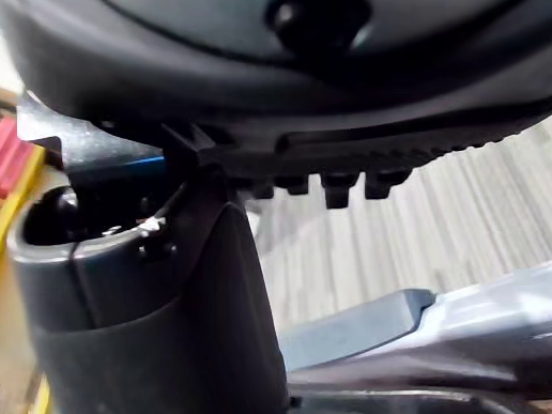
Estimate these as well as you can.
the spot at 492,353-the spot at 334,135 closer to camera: The spot at 334,135
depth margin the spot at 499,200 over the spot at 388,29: 25 inches
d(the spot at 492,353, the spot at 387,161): 4 inches
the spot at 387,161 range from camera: 3 inches
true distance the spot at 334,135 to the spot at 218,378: 2 inches
